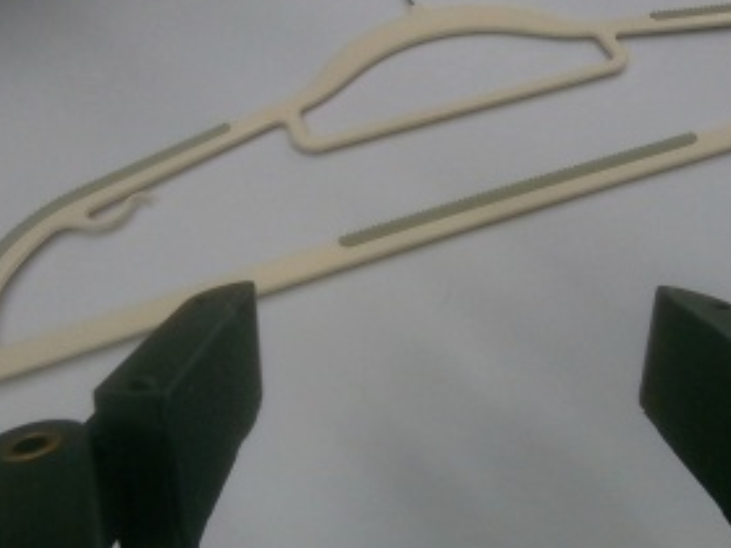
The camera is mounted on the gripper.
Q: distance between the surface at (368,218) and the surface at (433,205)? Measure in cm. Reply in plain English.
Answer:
The estimated distance from the surface at (433,205) to the surface at (368,218) is 2.6 cm.
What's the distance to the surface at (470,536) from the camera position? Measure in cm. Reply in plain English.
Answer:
From where the picture was taken, the surface at (470,536) is about 15.6 cm away.
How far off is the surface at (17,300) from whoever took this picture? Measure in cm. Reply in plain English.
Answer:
The camera is separated from the surface at (17,300) by 21.0 cm.
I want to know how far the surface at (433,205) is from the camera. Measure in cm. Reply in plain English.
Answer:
As far as I can tell, the surface at (433,205) is 21.7 cm from the camera.
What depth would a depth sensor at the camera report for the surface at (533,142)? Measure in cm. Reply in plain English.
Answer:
In this image, the depth of the surface at (533,142) is roughly 23.0 cm.
